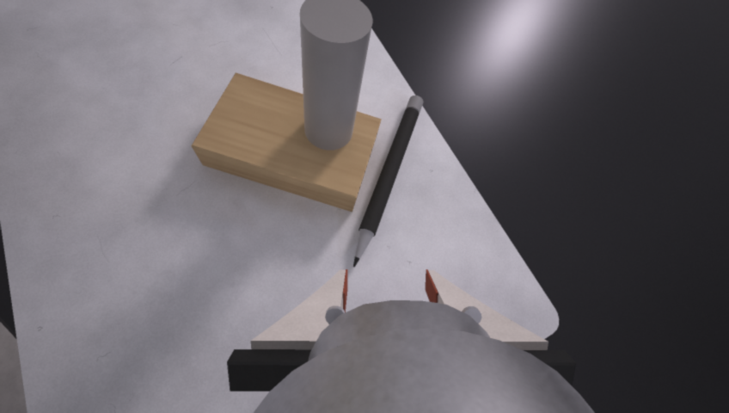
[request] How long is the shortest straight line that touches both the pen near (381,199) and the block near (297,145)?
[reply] 7 millimeters.
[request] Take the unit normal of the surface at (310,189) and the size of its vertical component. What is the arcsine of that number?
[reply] 0°.
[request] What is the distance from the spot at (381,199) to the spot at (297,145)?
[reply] 53 millimeters.
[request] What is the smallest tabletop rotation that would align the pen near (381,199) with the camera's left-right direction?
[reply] 70°.
